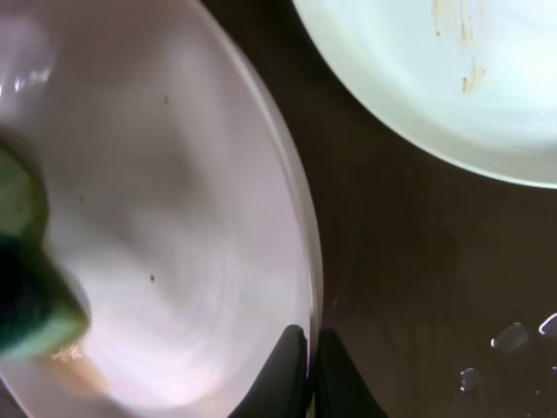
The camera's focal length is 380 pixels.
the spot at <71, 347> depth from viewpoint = 180 millimeters
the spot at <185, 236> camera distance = 152 millimeters
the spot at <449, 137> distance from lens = 120 millimeters
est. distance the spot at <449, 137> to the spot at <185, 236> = 104 millimeters
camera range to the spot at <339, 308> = 153 millimeters
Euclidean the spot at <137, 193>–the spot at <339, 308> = 96 millimeters
